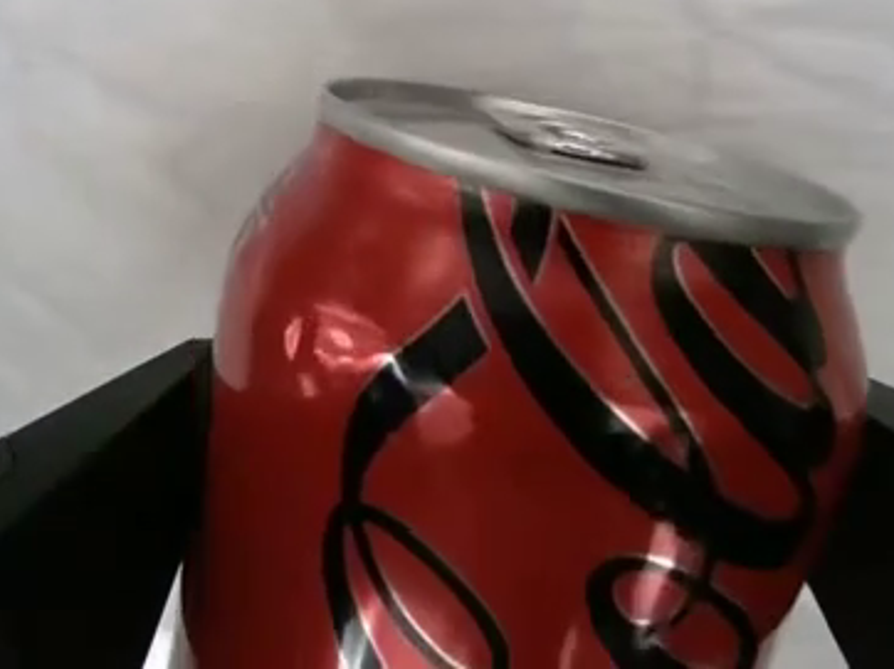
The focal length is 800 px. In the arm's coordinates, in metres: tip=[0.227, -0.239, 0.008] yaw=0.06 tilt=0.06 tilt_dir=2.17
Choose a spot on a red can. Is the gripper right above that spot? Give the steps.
Red can: at (529, 411)
Going straight down, the gripper lands at: (474, 371)
Gap right in the picture ≈ 0.003 m
Gap up in the picture ≈ 0.014 m (measured parallel to the ground, though from here the point appears below the landing spot)
Picture right, in the arm's axes = (cos(yaw), sin(yaw)) = (cos(0.06), sin(0.06)) = (0.998, 0.060)
Picture up, in the arm's axes = (-sin(yaw), cos(yaw)) = (-0.060, 0.998)
Move = gap right × picture right + gap up × picture up = 0.003 × (0.998, 0.060) + 0.014 × (-0.060, 0.998) = (0.002, 0.014) m
Target = tip + move = (0.227, -0.239) + (0.002, 0.014) = (0.229, -0.225) m
Length of the move = √(0.002² + 0.014²) = 0.014 m
Lined up (within 0.02 m)? 0.014 < 0.02, so yes
